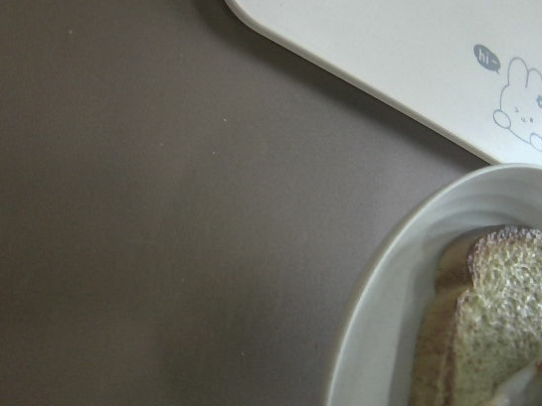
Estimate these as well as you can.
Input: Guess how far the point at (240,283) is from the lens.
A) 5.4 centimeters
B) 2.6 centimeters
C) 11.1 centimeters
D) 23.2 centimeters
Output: D) 23.2 centimeters
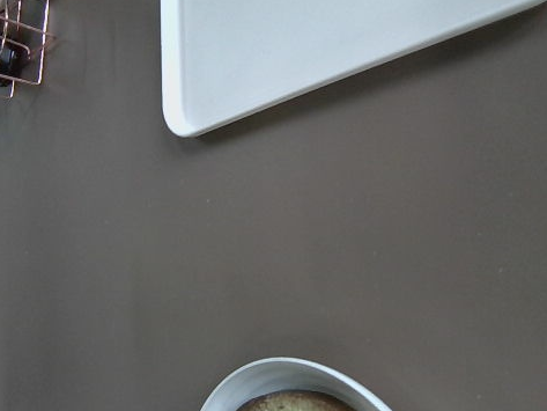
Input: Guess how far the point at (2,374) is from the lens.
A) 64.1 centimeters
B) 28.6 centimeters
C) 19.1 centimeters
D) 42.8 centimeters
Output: A) 64.1 centimeters
